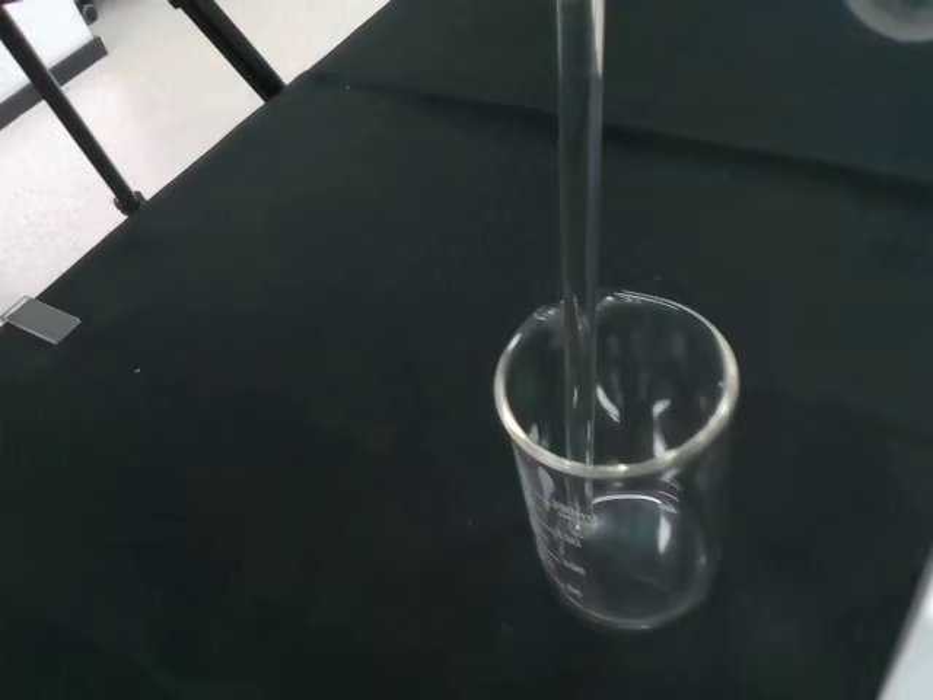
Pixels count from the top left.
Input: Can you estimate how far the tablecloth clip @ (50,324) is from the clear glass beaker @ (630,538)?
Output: Around 33.9 centimetres
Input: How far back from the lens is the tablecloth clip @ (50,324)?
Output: Around 46.2 centimetres
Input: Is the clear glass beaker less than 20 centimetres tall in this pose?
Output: Yes
